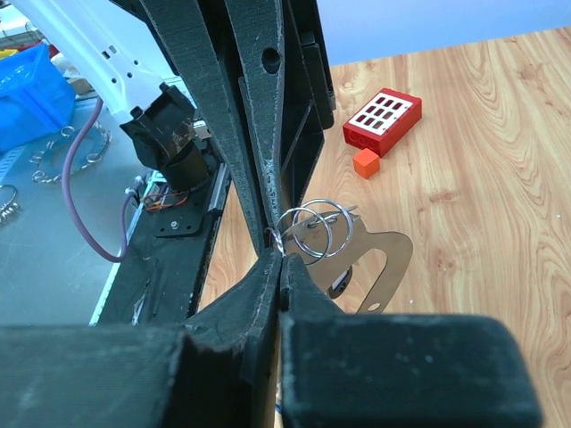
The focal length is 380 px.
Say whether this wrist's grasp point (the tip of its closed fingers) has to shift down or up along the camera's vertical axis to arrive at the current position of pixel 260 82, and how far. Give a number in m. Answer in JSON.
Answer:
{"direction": "up", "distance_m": 0.067}

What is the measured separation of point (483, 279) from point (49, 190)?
67.9 cm

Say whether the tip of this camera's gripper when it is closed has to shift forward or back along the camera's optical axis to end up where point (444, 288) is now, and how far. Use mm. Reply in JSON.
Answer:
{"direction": "forward", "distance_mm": 232}

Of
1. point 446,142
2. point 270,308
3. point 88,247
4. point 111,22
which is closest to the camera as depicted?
point 270,308

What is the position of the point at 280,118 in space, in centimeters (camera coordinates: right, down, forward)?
(-0.2, -3.8, 15.1)

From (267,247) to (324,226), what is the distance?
2.6 cm

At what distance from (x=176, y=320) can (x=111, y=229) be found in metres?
0.201

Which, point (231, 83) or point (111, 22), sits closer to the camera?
point (231, 83)

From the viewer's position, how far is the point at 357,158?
1.615 feet

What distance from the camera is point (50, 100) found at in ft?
2.456

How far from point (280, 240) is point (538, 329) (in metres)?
0.308

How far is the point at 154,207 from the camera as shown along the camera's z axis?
565 millimetres

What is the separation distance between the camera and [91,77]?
1.389ft

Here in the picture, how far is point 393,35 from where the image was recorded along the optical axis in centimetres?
66.9

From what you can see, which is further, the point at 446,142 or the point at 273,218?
the point at 446,142

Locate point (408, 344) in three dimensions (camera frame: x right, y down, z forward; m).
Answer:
(0.011, 0.011, 0.032)

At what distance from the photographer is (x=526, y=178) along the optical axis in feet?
1.419

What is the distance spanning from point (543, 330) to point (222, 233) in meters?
0.368

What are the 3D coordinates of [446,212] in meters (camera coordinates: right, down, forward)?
(0.186, -0.002, 0.435)

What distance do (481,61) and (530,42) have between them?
8.4cm

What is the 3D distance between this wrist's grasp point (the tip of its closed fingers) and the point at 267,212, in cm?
2.0

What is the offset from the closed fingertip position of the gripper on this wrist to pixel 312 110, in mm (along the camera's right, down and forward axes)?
(14, -68, 39)

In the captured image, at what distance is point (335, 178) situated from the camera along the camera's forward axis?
1.680 feet

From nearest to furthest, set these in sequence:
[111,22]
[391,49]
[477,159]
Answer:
[111,22] < [477,159] < [391,49]

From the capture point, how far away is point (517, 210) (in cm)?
41.1

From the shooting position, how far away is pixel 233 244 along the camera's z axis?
492 mm
